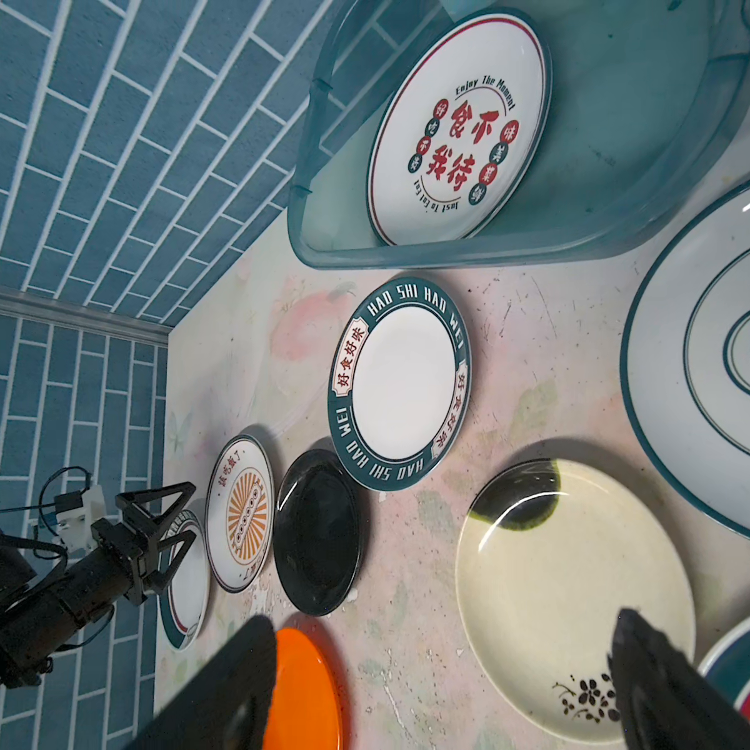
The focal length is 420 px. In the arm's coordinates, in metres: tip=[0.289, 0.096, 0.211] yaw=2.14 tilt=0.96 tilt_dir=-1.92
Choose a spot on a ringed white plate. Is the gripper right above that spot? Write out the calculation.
Ringed white plate: pixel (565, 555)
Spot straight below the gripper: (659, 552)
Offset right in the picture ~ -0.057 m
Offset up in the picture ~ -0.005 m
Picture right, in the arm's axes = (cos(yaw), sin(yaw)) = (cos(2.14), sin(2.14)) = (-0.539, 0.842)
Picture up, in the arm's axes = (-sin(yaw), cos(yaw)) = (-0.842, -0.539)
Move = offset right * picture right + offset up * picture up = -0.057 * (-0.539, 0.842) + (-0.005) * (-0.842, -0.539) = (0.035, -0.045) m
Target = tip + move = (0.289, 0.096) + (0.035, -0.045) = (0.324, 0.051) m
Distance to move = sqrt(0.035**2 + (-0.045)**2) = 0.057 m
Lined up (within 0.02 m)? 0.057 >= 0.02, so no
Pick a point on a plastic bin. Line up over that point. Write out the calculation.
Plastic bin: pixel (657, 64)
Spot straight below the gripper: (659, 552)
Offset right in the picture ~ 0.037 m
Offset up in the picture ~ 0.292 m
Picture right, in the arm's axes = (cos(yaw), sin(yaw)) = (cos(2.14), sin(2.14)) = (-0.539, 0.842)
Picture up, in the arm's axes = (-sin(yaw), cos(yaw)) = (-0.842, -0.539)
Move = offset right * picture right + offset up * picture up = 0.037 * (-0.539, 0.842) + 0.292 * (-0.842, -0.539) = (-0.266, -0.126) m
Target = tip + move = (0.289, 0.096) + (-0.266, -0.126) = (0.023, -0.030) m
Distance to move = sqrt((-0.266)**2 + (-0.126)**2) = 0.294 m
Lined up to begin with (within 0.02 m)? 0.294 >= 0.02, so no
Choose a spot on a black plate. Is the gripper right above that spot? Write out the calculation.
Black plate: pixel (319, 519)
Spot straight below the gripper: (659, 552)
Offset right in the picture ~ -0.320 m
Offset up in the picture ~ 0.012 m
Picture right, in the arm's axes = (cos(yaw), sin(yaw)) = (cos(2.14), sin(2.14)) = (-0.539, 0.842)
Picture up, in the arm's axes = (-sin(yaw), cos(yaw)) = (-0.842, -0.539)
Move = offset right * picture right + offset up * picture up = -0.320 * (-0.539, 0.842) + 0.012 * (-0.842, -0.539) = (0.162, -0.276) m
Target = tip + move = (0.289, 0.096) + (0.162, -0.276) = (0.451, -0.180) m
Distance to move = sqrt(0.162**2 + (-0.276)**2) = 0.320 m
Lined up (within 0.02 m)? 0.320 >= 0.02, so no
